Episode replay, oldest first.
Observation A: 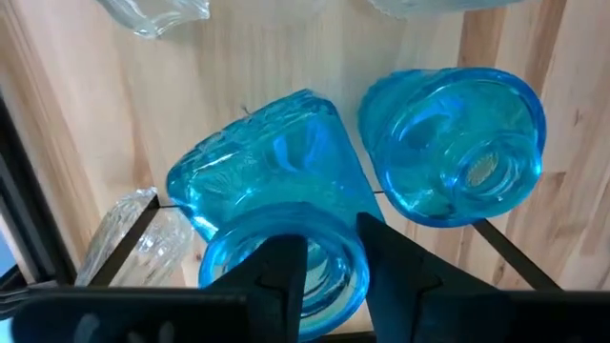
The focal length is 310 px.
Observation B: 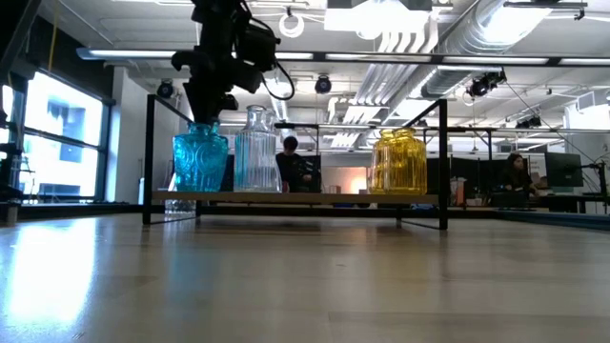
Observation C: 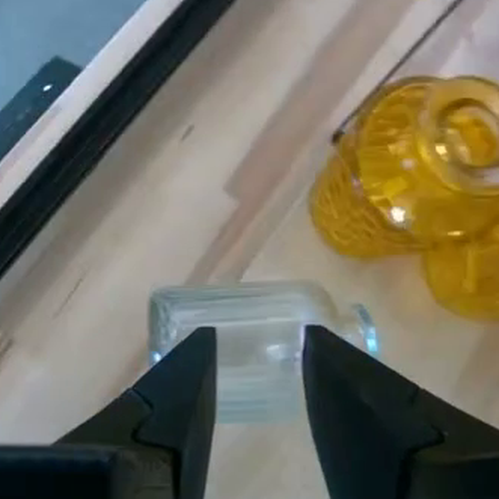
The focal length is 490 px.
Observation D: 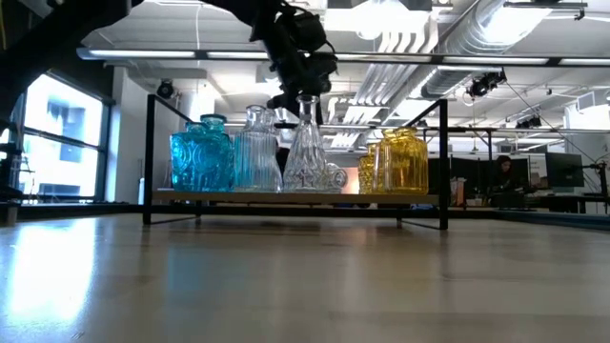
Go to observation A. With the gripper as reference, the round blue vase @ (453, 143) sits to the right.
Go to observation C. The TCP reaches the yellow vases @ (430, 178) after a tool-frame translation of 6.4 centimeters right, 2.5 centimeters up and 7.8 centimeters forward.
